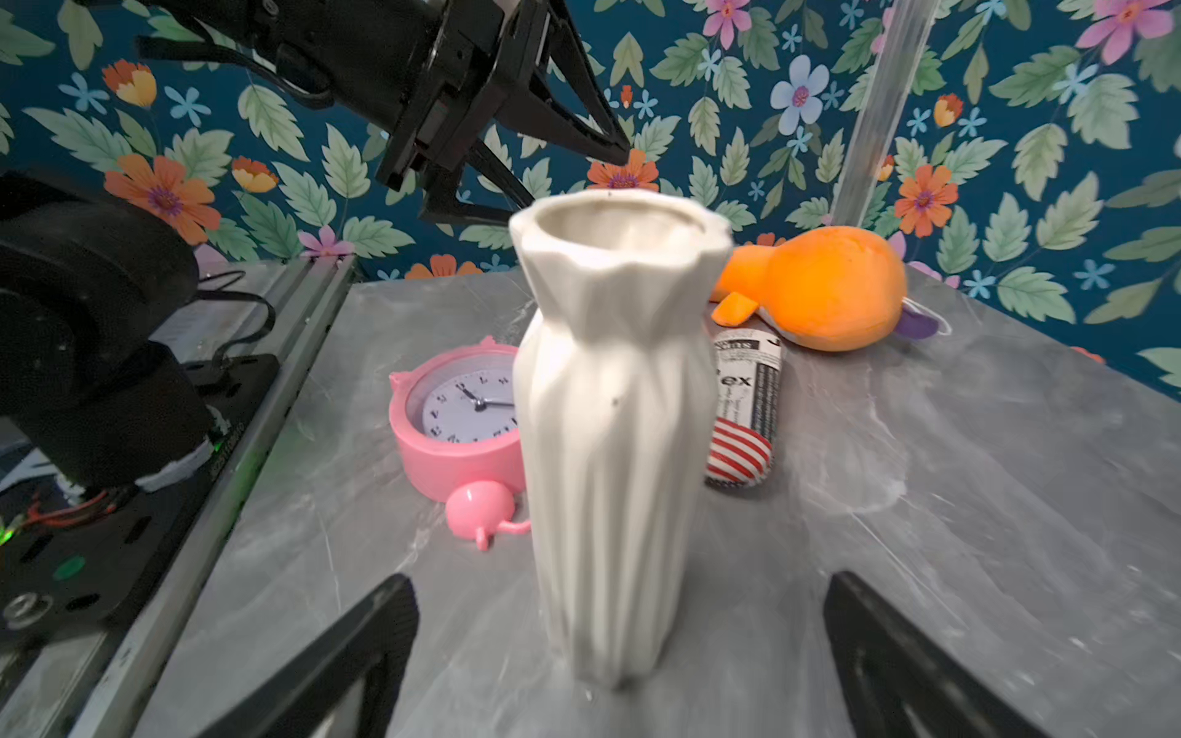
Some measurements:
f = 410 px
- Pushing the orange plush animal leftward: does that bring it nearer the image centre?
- yes
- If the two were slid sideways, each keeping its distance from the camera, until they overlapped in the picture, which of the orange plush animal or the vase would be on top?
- the vase
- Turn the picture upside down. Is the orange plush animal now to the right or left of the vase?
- left
